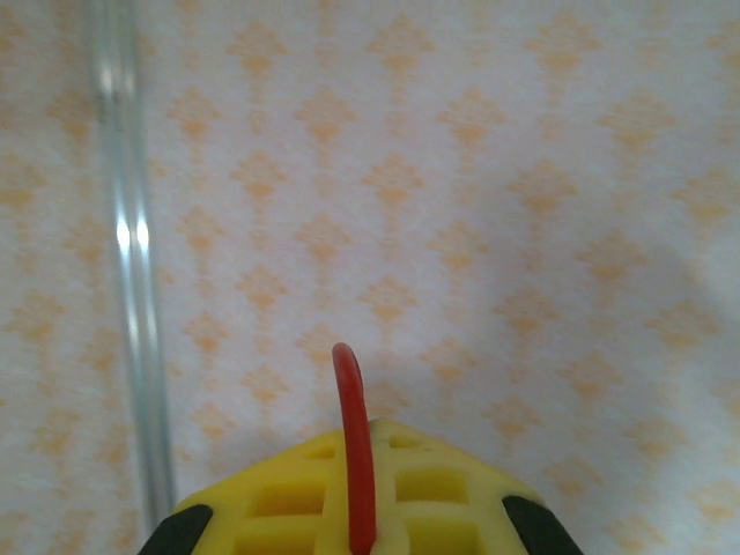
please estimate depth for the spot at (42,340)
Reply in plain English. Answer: The spot at (42,340) appears at a camera distance of 42.7 centimeters.
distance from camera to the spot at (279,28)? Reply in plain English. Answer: The picture puts the spot at (279,28) at a depth of 43.6 centimeters.
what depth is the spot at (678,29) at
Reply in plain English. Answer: In camera coordinates, the spot at (678,29) has a depth of 37.3 centimeters.
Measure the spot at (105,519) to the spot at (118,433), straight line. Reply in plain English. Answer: The real-world distance between the spot at (105,519) and the spot at (118,433) is approximately 10.0 centimeters.
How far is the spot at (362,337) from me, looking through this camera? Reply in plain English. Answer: The spot at (362,337) appears at a camera distance of 50.4 centimeters.
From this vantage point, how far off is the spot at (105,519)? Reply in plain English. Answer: The spot at (105,519) sits 53.0 centimeters from the camera.
